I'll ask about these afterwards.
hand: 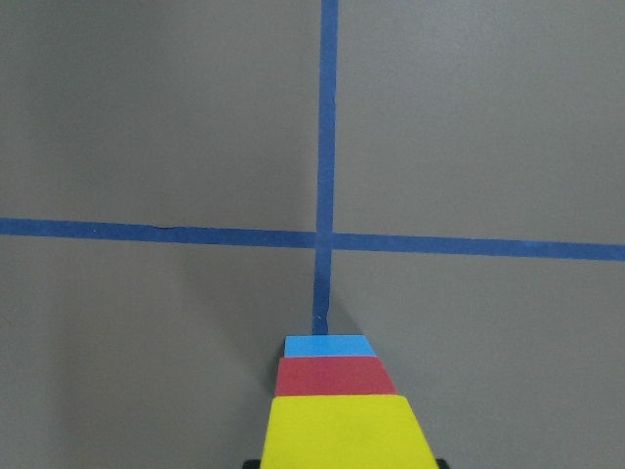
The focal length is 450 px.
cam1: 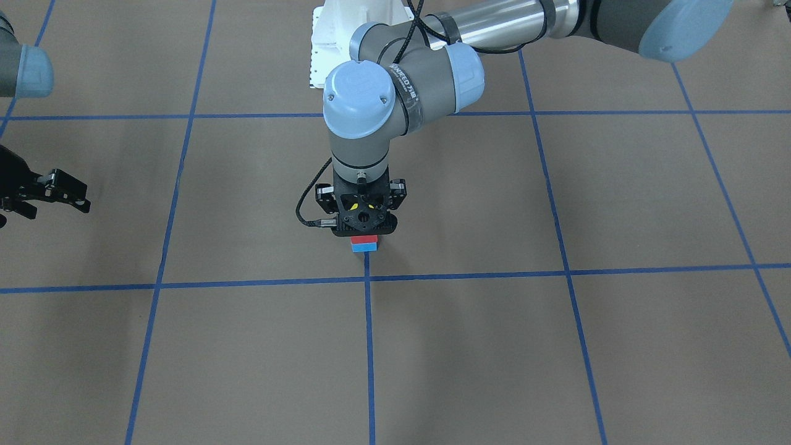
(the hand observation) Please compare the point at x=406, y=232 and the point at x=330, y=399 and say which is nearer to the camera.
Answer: point at x=330, y=399
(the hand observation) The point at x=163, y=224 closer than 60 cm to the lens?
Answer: yes
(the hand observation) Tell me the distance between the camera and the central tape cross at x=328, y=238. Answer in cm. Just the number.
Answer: 27.6
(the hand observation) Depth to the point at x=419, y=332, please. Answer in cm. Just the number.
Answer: 28.0
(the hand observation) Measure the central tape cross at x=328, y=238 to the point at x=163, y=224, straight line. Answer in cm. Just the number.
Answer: 10.0
